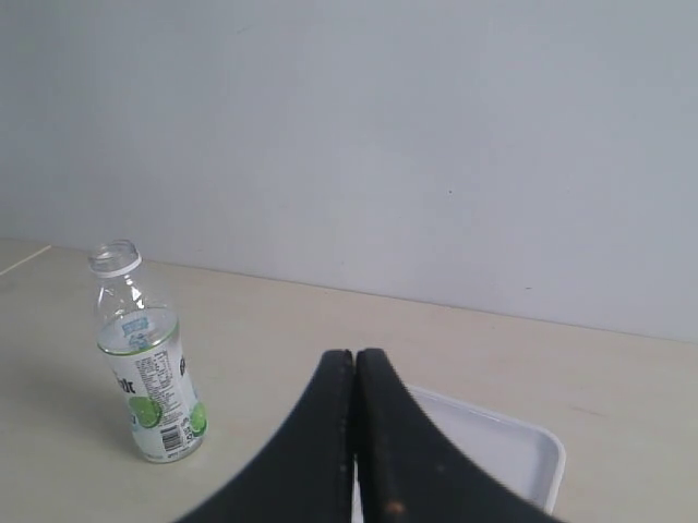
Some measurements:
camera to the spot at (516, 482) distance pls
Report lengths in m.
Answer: Around 0.471 metres.
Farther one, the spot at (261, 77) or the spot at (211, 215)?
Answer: the spot at (211, 215)
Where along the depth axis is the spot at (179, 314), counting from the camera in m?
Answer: It's about 0.761 metres away.
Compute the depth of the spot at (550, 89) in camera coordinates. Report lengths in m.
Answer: Roughly 0.532 metres.
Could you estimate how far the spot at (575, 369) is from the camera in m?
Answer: It's 0.586 metres away.
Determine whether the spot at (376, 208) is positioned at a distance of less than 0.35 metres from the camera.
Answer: No
